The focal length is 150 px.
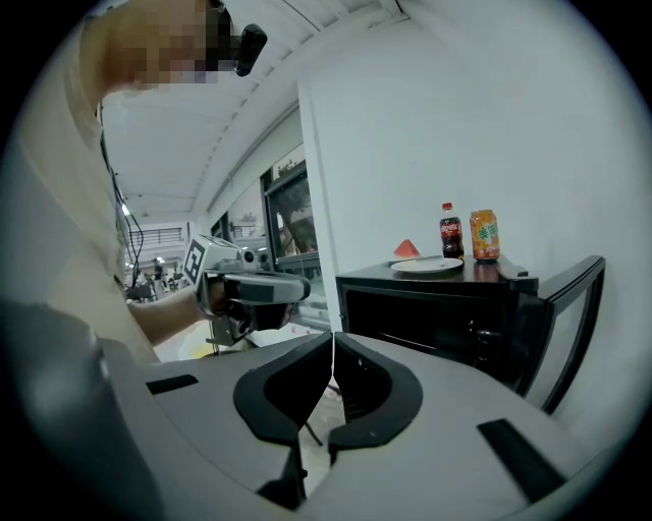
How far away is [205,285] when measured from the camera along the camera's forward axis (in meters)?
0.156

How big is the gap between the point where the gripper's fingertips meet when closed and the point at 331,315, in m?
0.810

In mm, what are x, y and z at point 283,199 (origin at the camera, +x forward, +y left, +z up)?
(1433, 491, 608)

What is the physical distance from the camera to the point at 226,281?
0.166m

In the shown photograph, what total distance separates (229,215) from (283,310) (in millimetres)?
2649

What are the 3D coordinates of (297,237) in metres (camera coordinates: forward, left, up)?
(1.403, 0.327, 0.218)

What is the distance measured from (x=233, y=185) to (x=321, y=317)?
2202 mm

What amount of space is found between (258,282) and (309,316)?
4.965 ft

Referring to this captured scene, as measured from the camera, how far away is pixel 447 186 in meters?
0.470

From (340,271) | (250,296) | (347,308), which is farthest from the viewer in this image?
(340,271)

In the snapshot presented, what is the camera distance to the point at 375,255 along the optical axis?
0.700 metres

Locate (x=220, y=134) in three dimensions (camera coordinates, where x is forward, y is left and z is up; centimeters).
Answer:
(141.8, 148.5, 166.9)

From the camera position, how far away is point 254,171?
1.551 meters

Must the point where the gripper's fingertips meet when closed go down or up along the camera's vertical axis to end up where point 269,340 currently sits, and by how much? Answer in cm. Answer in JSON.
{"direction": "down", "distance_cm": 78.4}

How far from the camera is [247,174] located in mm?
1651

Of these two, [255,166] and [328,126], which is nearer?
[328,126]

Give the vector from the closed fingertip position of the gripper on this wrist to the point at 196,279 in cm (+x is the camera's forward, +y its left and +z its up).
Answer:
(5.2, 16.8, 3.0)

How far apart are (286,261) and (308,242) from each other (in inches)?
12.46

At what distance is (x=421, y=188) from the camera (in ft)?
1.742

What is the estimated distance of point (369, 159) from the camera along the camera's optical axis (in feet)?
2.074

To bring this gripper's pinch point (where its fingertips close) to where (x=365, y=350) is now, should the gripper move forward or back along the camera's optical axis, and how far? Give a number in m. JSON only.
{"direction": "back", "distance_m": 0.023}

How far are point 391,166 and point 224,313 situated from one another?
746mm

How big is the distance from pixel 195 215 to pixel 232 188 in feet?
7.219

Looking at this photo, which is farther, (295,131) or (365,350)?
(295,131)

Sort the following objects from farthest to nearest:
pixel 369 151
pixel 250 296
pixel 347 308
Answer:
pixel 369 151 > pixel 347 308 > pixel 250 296

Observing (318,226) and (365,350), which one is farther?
(318,226)

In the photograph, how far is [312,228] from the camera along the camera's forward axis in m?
1.290
